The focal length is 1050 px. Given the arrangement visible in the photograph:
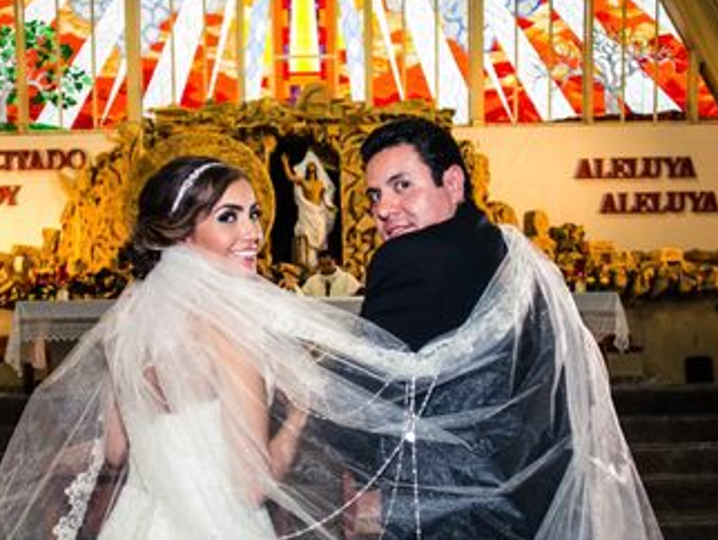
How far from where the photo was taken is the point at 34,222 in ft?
34.3

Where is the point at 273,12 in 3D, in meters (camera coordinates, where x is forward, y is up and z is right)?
(11.21, 2.73, -0.92)

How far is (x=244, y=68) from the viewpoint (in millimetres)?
11152

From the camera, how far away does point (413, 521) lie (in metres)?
1.75

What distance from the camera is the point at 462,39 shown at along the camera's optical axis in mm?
11282

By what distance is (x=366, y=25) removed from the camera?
11194 mm

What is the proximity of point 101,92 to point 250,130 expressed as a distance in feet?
8.53

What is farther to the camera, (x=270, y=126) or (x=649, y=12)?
(x=649, y=12)

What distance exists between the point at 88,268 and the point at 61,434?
286 inches

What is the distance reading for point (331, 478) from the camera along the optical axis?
1829mm

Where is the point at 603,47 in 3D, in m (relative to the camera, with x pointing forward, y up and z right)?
(11.38, 2.36, 2.59)

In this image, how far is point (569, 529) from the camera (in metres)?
1.74

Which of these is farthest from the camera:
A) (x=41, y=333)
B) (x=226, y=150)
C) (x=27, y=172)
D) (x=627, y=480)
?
(x=27, y=172)

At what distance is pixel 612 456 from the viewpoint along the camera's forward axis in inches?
71.9

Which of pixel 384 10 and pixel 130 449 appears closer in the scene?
pixel 130 449

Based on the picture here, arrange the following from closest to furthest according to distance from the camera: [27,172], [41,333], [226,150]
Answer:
[41,333]
[226,150]
[27,172]

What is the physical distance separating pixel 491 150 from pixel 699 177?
7.03 ft

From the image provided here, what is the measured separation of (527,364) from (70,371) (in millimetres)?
884

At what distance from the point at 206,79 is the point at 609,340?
516 cm

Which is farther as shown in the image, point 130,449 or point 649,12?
point 649,12

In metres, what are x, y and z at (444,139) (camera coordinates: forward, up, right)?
(1.91, 0.23, 0.15)

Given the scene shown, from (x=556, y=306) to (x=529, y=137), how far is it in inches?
366

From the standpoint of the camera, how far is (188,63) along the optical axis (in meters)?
11.1
